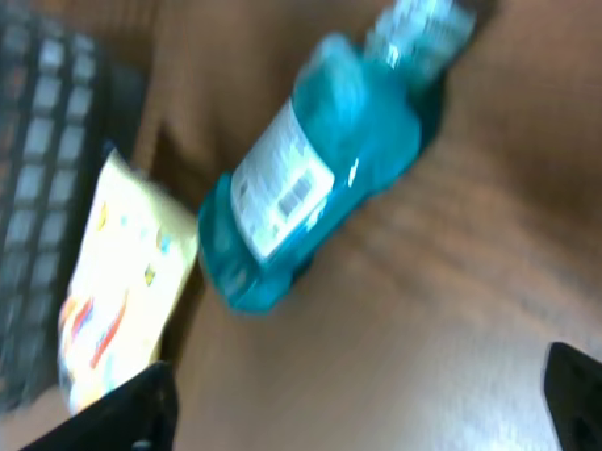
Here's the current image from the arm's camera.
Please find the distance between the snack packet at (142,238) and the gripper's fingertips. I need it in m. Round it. About 0.23 m straight-line.
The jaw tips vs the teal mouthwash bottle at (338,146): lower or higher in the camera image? In the camera image, the jaw tips appear lower than the teal mouthwash bottle at (338,146).
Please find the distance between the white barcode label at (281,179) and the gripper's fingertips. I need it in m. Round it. About 0.12 m straight-line.
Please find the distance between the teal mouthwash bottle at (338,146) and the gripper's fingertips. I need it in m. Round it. About 0.11 m straight-line.
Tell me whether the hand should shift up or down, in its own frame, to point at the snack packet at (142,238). It's down in the gripper's frame.
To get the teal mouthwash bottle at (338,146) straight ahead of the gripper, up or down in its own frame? You'd move up.
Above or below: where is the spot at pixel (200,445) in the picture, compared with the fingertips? The spot at pixel (200,445) appears below the fingertips in the picture.
